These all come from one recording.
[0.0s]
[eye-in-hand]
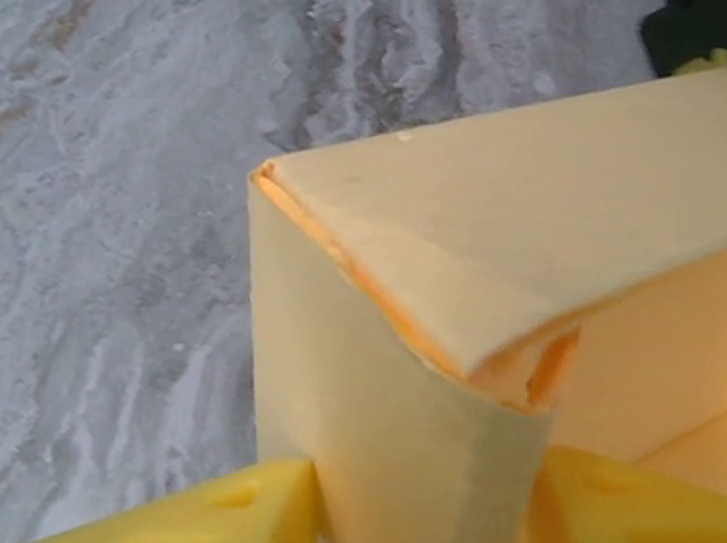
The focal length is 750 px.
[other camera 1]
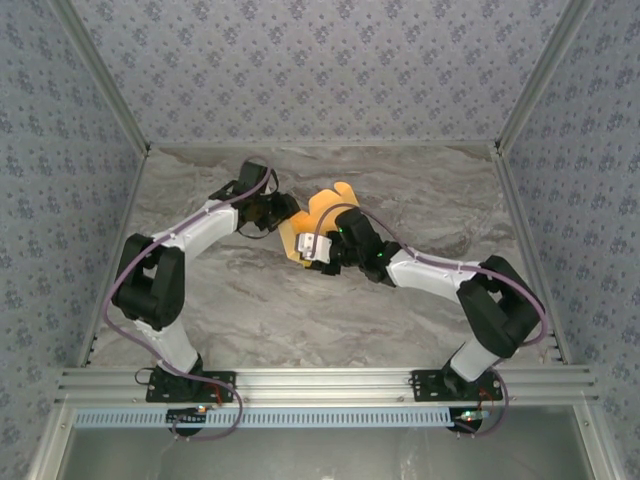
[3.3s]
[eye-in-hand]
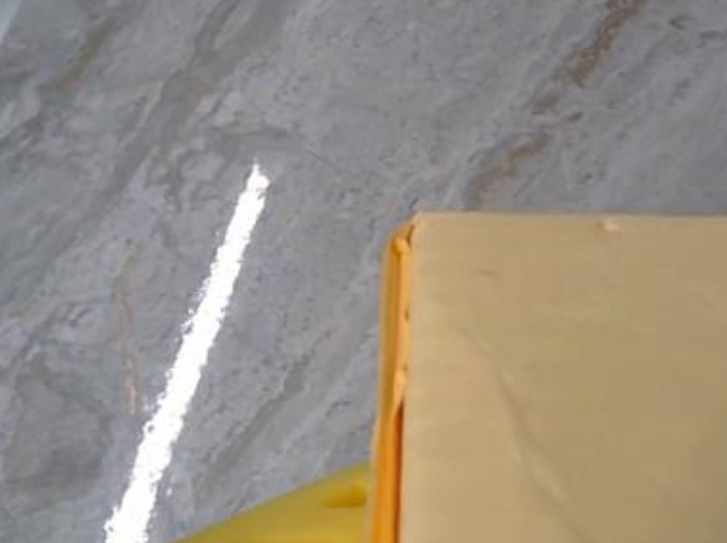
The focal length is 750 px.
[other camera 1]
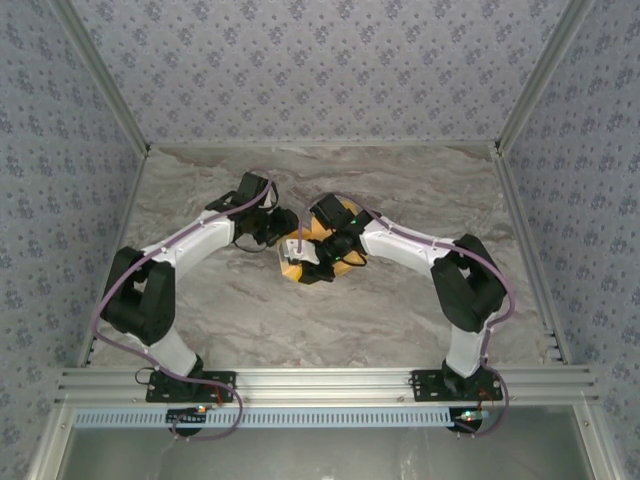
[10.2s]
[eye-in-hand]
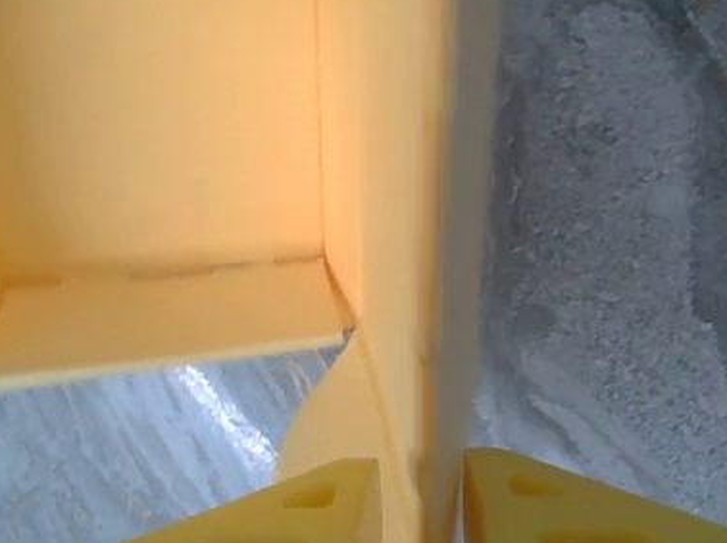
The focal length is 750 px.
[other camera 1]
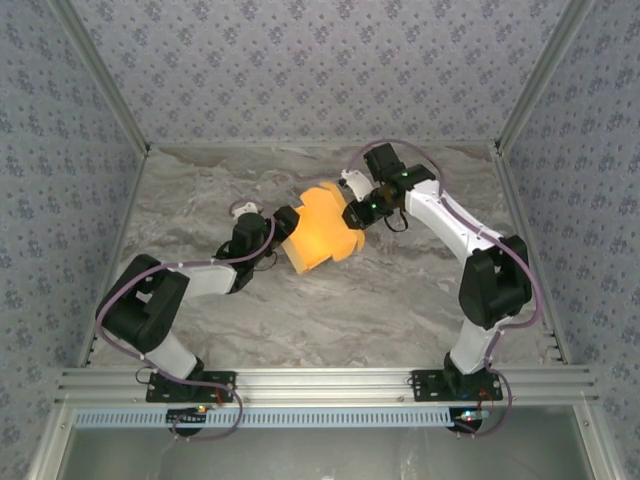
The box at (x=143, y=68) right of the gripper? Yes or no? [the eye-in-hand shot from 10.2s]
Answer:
No
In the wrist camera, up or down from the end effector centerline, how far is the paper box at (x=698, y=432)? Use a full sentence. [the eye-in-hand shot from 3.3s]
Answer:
Measured in the wrist cam image, the paper box at (x=698, y=432)'s vertical distance from the end effector's aim line is 4 centimetres up.
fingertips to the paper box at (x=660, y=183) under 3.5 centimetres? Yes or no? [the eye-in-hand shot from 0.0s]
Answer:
No
